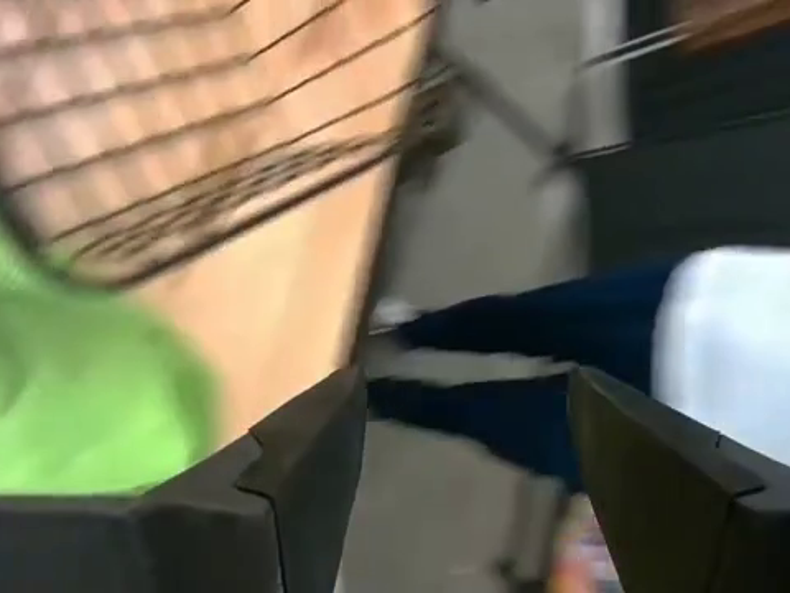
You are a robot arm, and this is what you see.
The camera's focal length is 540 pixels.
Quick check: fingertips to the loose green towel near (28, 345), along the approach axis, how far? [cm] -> approx. 13.2 cm
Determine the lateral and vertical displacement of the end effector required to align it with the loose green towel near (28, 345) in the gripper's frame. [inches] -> 7.9 in left, 2.0 in down
